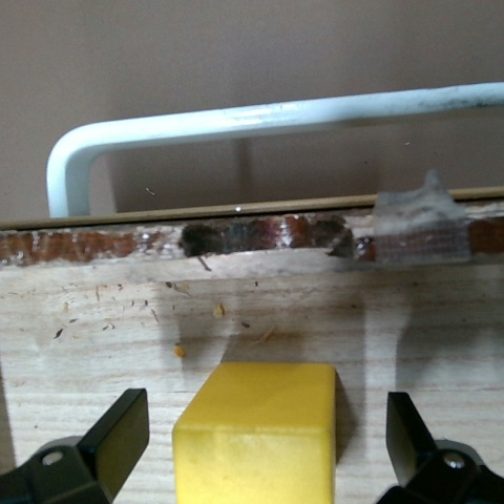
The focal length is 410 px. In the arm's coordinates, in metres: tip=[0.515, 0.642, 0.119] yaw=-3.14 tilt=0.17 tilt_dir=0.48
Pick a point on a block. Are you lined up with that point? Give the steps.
Block: pixel (258, 424)
Where the gripper would land: (271, 401)
Gap right in the image ≈ 0.004 m
Gap up in the image ≈ 0.015 m, after correcting for the viewing angle (in raw pixels, the point is below the landing spot)
Image right, in the arm's axes = (cos(yaw), sin(yaw)) = (cos(-3.14), sin(-3.14)) = (-1.000, -0.002)
Image up, in the arm's axes = (-sin(yaw), cos(yaw)) = (0.002, -1.000)
Move = gap right × image right + gap up × image up = 0.004 × (-1.000, -0.002) + 0.015 × (0.002, -1.000) = (-0.004, -0.015) m
New position = tip + move = (0.515, 0.642) + (-0.004, -0.015) = (0.511, 0.627) m
Distance to move = √((-0.004)² + (-0.015)²) = 0.016 m
Lined up (within 0.02 m)? 0.016 < 0.02, so yes
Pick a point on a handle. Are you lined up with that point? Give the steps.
Handle: pixel (296, 109)
Where the gripper would land: (271, 401)
Gap right in the image ≈ 0.013 m
Gap up in the image ≈ 0.110 m
Image right, in the arm's axes = (cos(yaw), sin(yaw)) = (cos(-3.14), sin(-3.14)) = (-1.000, -0.002)
Image up, in the arm's axes = (-sin(yaw), cos(yaw)) = (0.002, -1.000)
Move = gap right × image right + gap up × image up = 0.013 × (-1.000, -0.002) + 0.110 × (0.002, -1.000) = (-0.013, -0.110) m
New position = tip + move = (0.515, 0.642) + (-0.013, -0.110) = (0.502, 0.532) m
Distance to move = √((-0.013)² + (-0.110)²) = 0.111 m
Lined up (within 0.02 m)? 0.111 ≥ 0.02, so no
